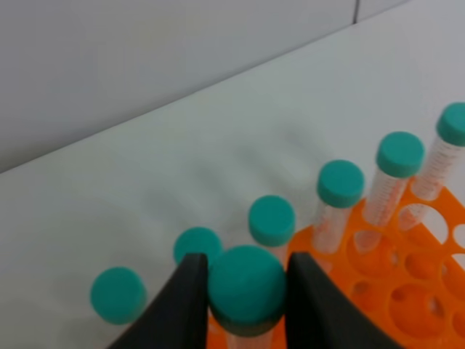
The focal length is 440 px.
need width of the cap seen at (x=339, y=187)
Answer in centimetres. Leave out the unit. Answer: 1.9
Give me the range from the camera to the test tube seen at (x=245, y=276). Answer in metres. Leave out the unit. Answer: 0.109
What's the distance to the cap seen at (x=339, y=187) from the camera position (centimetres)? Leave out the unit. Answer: 19.1
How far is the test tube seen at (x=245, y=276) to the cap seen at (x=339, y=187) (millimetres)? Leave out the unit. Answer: 94
